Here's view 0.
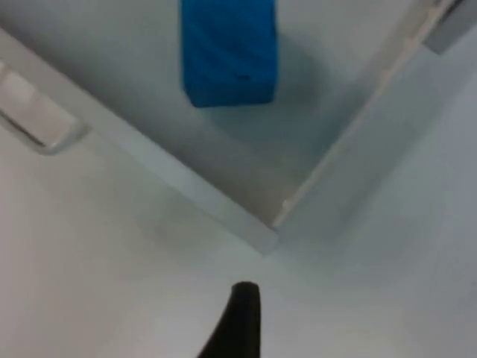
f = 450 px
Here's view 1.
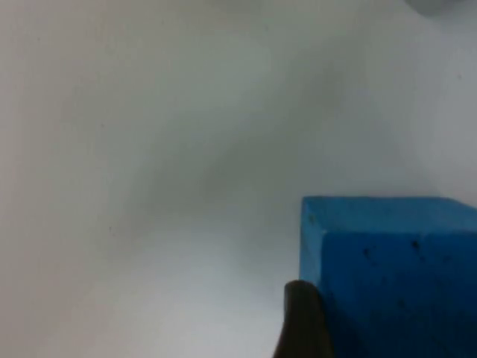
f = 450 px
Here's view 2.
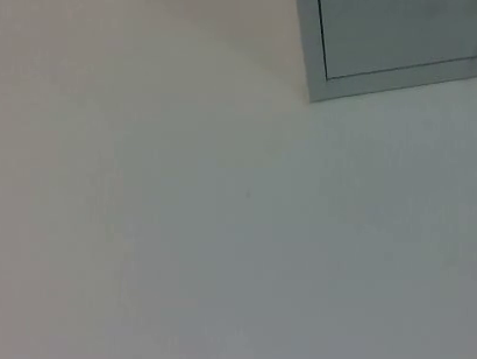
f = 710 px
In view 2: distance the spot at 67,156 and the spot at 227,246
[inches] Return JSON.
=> {"result_in": 6.5}
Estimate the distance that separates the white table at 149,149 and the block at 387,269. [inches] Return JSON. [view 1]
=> {"result_in": 3.4}
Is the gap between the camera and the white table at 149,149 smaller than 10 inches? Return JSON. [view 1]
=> {"result": true}
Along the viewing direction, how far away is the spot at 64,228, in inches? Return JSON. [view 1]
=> {"result_in": 6.2}
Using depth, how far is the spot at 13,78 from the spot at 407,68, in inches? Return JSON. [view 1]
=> {"result_in": 5.0}
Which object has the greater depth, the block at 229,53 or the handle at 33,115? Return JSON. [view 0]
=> {"result": "handle"}
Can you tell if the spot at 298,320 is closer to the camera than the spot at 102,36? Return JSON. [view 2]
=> {"result": true}
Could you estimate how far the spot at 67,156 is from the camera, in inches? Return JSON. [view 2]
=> {"result_in": 22.8}
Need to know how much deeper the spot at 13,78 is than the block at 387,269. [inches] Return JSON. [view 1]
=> {"result_in": 1.8}
